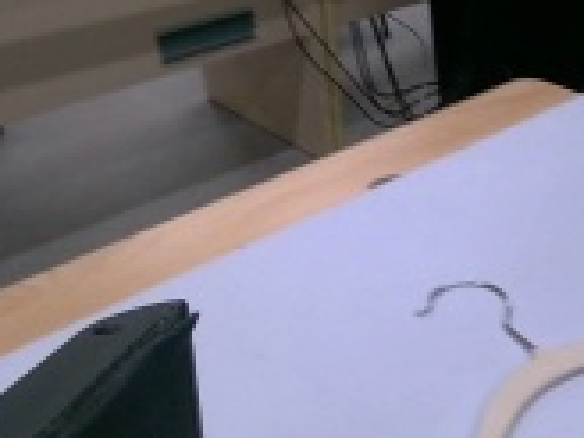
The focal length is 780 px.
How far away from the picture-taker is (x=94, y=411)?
7.6cm

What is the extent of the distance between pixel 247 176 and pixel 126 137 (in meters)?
0.412

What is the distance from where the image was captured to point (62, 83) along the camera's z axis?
1515 mm

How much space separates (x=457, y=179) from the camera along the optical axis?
555 mm

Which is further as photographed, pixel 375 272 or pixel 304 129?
pixel 304 129

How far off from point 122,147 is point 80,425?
2.055m

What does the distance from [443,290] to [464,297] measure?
0.014 metres

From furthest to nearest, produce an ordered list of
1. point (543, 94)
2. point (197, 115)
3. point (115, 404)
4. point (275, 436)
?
point (197, 115)
point (543, 94)
point (275, 436)
point (115, 404)

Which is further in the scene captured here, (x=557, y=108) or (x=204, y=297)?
(x=557, y=108)

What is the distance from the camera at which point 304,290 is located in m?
0.463

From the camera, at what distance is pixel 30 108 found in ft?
4.925

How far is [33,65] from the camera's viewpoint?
1.476 meters

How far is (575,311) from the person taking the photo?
1.356ft

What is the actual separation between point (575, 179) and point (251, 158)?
1464 millimetres

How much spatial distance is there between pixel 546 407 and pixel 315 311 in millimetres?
145

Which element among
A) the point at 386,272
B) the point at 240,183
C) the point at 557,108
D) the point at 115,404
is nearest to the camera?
the point at 115,404

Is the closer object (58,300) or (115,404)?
(115,404)

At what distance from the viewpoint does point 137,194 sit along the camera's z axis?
187.2 cm

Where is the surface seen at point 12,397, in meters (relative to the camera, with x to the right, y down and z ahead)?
(-0.026, 0.017, 0.078)

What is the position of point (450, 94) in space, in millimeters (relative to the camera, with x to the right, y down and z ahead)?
(334, -261, 1620)

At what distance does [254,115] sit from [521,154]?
1.580 metres

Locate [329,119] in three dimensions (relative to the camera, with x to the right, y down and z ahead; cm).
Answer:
(9.5, -23.2, 186.8)

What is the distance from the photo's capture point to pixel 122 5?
1.515 meters
